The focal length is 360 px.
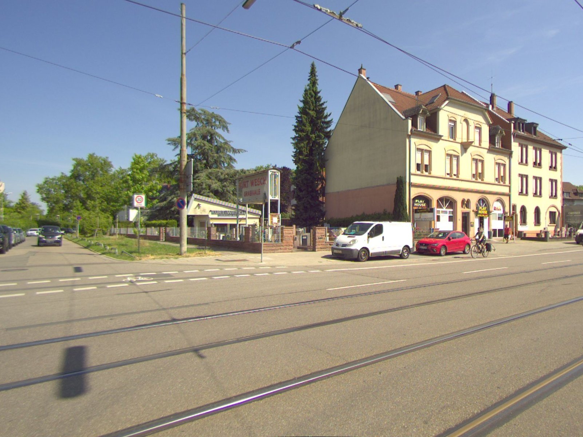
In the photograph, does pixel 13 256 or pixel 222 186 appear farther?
pixel 222 186

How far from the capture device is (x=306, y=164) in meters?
40.6

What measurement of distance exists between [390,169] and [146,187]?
19.8 meters

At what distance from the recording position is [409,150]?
99.2 feet

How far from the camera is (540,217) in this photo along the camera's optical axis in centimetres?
4138

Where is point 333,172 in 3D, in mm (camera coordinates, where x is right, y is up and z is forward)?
(4635, 4834, 38958)

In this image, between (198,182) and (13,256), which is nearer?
(13,256)

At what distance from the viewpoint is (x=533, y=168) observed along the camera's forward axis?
40.6m

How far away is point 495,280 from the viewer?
31.1 feet

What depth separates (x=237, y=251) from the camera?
63.5ft

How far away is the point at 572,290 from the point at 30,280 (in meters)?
13.6

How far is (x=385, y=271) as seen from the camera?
38.3 feet

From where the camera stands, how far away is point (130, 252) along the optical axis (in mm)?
17190

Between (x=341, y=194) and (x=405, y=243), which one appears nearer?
(x=405, y=243)

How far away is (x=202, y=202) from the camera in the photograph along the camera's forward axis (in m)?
34.8

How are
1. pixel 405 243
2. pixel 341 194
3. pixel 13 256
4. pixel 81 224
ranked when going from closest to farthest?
pixel 13 256 → pixel 405 243 → pixel 341 194 → pixel 81 224

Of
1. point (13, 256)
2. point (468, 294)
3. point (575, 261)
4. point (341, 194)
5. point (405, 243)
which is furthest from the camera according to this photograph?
point (341, 194)

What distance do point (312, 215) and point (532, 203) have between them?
2618cm

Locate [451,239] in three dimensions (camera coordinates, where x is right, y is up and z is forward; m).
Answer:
(9.86, -1.27, 21.49)

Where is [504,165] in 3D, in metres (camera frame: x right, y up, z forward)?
(23.24, 5.62, 37.60)

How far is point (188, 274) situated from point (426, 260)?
33.7 feet

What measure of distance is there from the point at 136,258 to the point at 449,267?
1272 cm

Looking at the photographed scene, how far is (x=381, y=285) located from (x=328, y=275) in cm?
228
